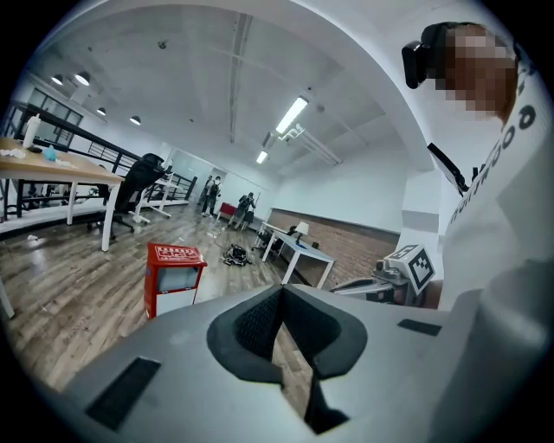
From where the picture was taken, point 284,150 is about 4.13m away.
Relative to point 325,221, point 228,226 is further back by 1.96m.
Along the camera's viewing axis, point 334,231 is 2.37m out.
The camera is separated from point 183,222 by 2.78m.
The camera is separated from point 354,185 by 2.17m.
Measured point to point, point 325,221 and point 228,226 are 3.50m apart.
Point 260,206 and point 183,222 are 3.46m apart.
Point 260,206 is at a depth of 5.84m.
